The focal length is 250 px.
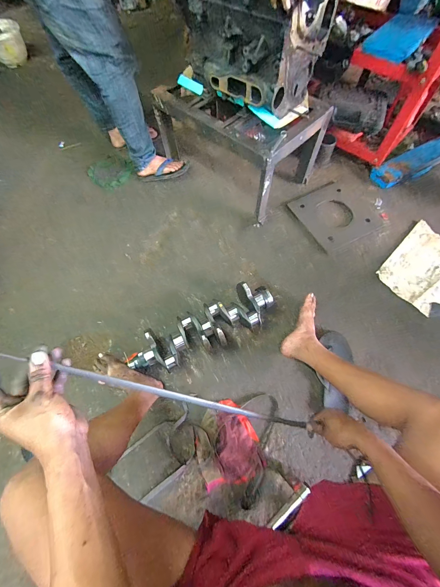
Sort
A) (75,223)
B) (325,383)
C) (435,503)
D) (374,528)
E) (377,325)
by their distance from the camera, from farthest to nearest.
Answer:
(75,223)
(377,325)
(325,383)
(374,528)
(435,503)

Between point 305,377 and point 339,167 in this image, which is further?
point 339,167

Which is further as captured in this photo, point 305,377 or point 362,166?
point 362,166

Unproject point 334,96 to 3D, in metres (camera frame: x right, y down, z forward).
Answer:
(0.525, -0.903, 1.201)

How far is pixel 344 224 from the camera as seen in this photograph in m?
1.151

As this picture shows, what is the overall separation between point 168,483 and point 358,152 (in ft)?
5.292

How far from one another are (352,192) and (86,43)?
1.204 metres

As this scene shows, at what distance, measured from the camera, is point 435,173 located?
1297mm

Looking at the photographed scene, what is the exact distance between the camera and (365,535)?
393mm

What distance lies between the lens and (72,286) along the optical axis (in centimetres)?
103.1

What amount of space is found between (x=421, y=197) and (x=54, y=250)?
1795mm

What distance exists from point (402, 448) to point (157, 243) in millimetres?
1033

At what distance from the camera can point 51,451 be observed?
262 millimetres

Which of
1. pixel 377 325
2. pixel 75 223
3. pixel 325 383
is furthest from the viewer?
pixel 75 223

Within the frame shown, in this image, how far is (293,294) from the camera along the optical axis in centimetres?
100.5

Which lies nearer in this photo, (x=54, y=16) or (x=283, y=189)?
(x=54, y=16)

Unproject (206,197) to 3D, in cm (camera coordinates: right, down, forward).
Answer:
(-7.2, -47.6, 127.4)

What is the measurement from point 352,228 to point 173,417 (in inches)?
41.53

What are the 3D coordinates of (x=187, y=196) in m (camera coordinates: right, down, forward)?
(-0.165, -0.484, 1.278)

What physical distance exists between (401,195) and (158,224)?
1.177 metres

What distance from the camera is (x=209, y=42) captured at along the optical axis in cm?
87.8

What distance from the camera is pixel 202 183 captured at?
130.4 centimetres

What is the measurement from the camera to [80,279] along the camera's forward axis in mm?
1044
